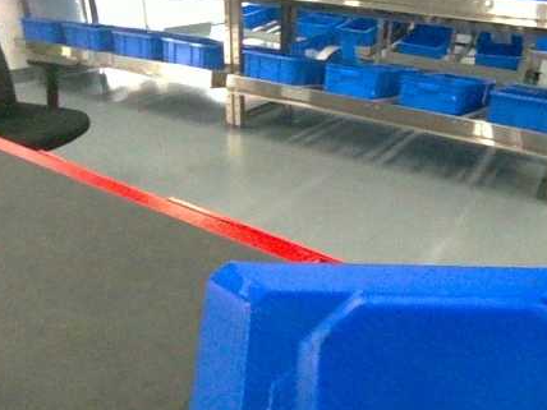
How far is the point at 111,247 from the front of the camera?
0.560m

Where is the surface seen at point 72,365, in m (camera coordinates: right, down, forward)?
(-0.150, 0.122, 0.394)

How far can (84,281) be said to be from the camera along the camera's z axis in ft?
1.641

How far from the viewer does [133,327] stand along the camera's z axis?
436mm

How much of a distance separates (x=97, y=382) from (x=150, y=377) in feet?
0.119

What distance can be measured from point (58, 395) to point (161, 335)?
8.9cm

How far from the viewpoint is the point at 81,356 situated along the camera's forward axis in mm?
403

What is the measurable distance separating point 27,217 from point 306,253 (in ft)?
1.069

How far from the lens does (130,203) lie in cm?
65.6

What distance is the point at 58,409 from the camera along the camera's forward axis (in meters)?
0.355

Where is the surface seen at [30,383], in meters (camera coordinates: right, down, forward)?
(-0.173, 0.129, 0.377)

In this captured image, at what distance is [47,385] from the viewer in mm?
376

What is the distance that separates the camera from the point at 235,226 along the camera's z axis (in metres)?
0.604

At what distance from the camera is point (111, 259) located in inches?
21.07

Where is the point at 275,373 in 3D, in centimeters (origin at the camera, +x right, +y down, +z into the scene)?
(0.0, 2.2, 6.7)
